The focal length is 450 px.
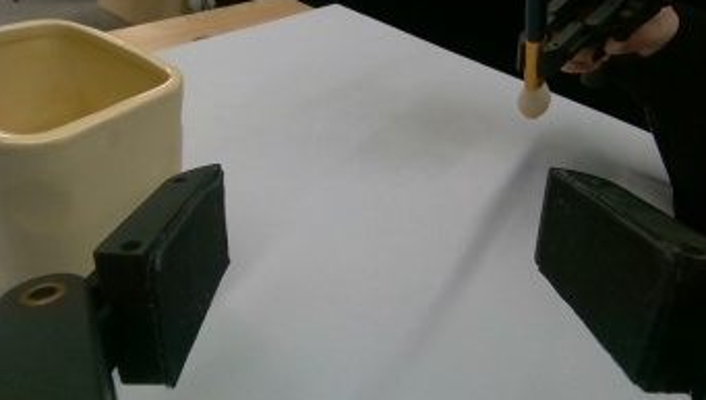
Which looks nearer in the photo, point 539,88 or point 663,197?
point 539,88

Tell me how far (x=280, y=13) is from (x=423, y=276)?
1.677 feet

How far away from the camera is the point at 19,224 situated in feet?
0.504

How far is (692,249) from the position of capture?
6.9 cm

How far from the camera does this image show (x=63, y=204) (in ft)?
0.510

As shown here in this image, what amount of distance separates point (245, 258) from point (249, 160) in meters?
0.099

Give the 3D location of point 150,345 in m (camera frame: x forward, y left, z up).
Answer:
(0.069, 0.031, -0.022)

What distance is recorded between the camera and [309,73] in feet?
1.570

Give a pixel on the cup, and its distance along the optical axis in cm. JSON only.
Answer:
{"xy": [32, 137], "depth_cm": 13.8}

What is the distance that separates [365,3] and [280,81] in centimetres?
90.3

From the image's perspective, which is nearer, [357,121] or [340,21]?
[357,121]

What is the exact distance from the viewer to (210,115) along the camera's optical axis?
37.7 centimetres

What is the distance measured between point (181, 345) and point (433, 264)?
0.241 metres

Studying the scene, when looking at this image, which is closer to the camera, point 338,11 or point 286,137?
point 286,137

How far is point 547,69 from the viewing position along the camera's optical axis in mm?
308

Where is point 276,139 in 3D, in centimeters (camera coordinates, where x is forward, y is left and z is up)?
(37.1, 6.4, 5.0)

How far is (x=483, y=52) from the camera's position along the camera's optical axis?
1052 millimetres

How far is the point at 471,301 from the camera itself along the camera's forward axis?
0.934ft
